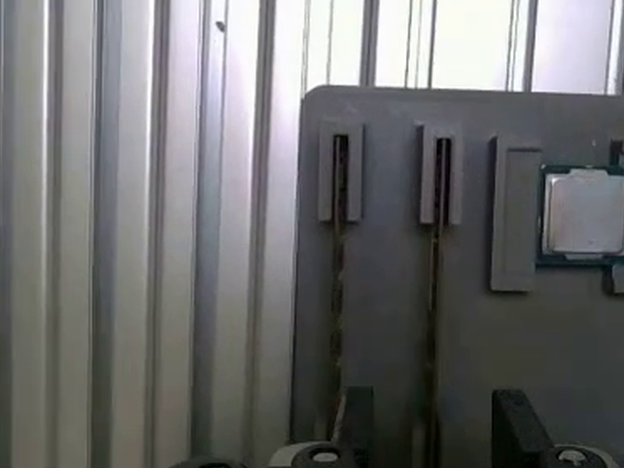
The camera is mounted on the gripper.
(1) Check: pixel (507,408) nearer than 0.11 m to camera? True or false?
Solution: False
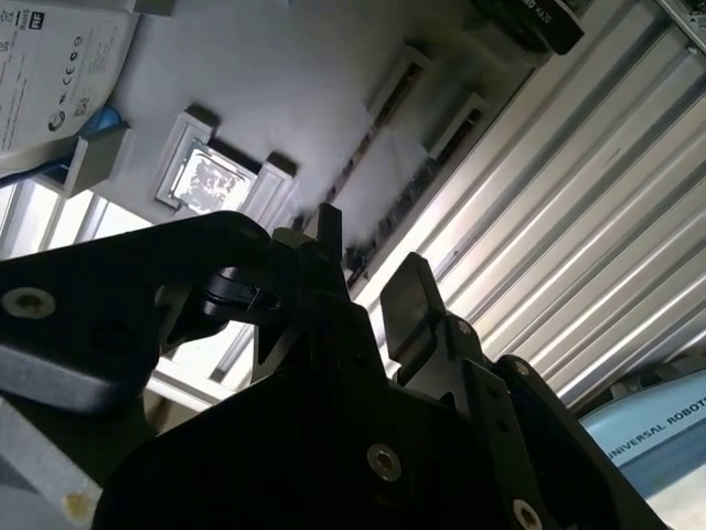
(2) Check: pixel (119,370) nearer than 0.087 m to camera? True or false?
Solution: True
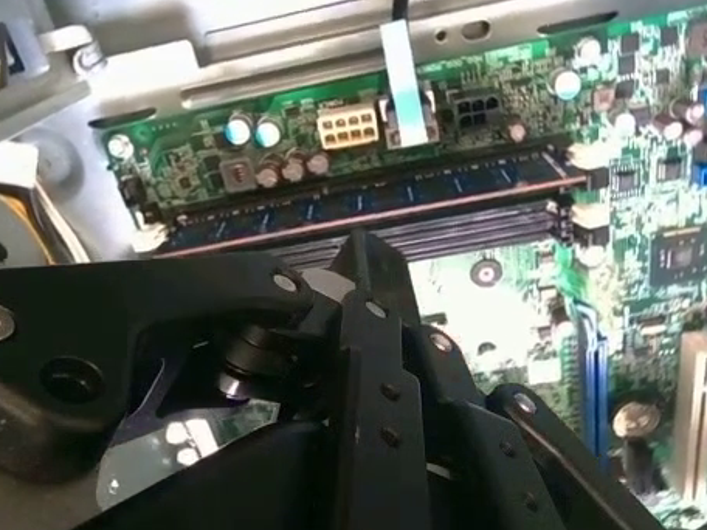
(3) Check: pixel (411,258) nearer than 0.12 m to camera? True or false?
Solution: False
